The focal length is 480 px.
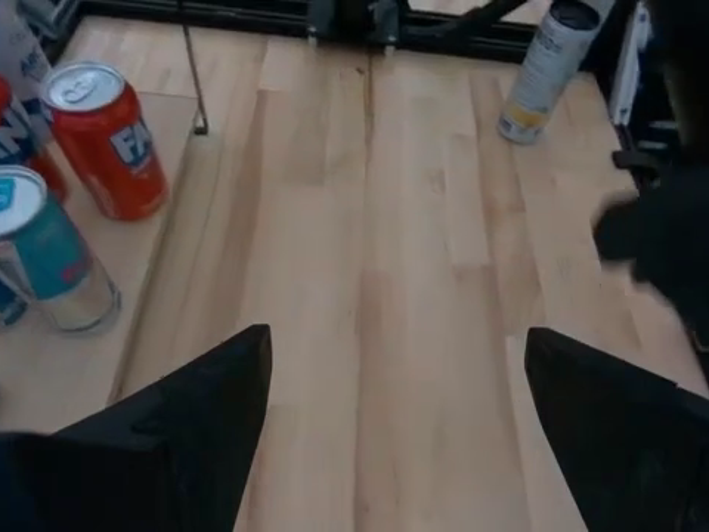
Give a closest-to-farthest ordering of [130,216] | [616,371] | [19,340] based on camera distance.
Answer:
[616,371]
[19,340]
[130,216]

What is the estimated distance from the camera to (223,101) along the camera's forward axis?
593 mm

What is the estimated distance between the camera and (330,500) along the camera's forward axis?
0.364m

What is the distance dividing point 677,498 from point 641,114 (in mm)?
835

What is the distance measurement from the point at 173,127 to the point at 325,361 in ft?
0.941

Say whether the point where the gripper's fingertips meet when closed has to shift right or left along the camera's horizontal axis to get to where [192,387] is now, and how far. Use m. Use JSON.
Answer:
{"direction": "left", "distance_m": 0.038}

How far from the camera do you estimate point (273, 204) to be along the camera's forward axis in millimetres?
514

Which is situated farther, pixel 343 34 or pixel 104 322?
pixel 343 34

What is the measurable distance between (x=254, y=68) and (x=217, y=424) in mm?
636

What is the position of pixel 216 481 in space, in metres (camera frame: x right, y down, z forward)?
(-0.022, 0.034, 0.075)

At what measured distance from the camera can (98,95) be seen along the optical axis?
348 millimetres

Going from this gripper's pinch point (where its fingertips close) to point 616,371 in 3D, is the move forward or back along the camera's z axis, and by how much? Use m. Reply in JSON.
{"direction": "back", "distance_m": 0.029}

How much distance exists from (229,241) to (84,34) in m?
0.391

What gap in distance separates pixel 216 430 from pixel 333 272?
401 millimetres

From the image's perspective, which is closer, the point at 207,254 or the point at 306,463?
the point at 306,463

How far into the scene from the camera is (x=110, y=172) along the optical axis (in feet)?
1.266

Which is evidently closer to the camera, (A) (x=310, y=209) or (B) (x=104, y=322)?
(B) (x=104, y=322)

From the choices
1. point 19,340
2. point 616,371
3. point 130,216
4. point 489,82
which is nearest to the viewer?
point 616,371

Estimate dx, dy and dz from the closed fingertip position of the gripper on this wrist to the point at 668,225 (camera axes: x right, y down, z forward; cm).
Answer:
(7.7, -3.2, 2.6)

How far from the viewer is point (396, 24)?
0.666 metres

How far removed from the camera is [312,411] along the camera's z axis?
1.311 ft

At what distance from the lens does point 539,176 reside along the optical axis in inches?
22.66

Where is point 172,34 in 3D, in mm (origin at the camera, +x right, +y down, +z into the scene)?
(-247, -313, 655)

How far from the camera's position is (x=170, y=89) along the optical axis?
596 millimetres

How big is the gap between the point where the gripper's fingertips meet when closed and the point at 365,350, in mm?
330

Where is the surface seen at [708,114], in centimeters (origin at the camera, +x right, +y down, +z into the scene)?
(12.9, -5.5, 16.9)

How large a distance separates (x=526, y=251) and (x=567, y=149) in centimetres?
18.6
